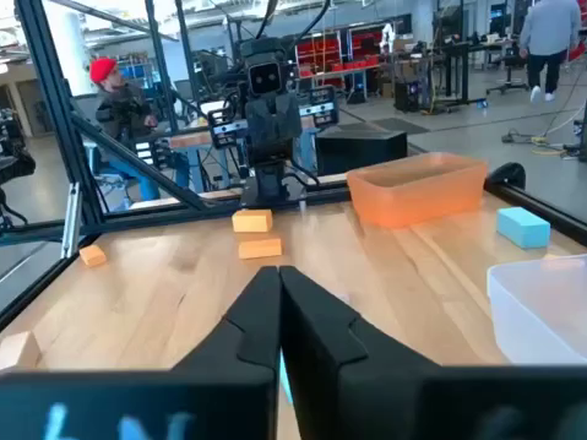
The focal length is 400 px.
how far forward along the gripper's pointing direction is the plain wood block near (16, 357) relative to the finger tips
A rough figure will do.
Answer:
22 centimeters.
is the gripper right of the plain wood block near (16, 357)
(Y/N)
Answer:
Y
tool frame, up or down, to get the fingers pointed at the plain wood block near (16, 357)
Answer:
Down.
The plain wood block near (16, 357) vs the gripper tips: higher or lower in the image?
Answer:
Lower.
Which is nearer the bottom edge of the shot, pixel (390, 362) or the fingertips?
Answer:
Pixel (390, 362).
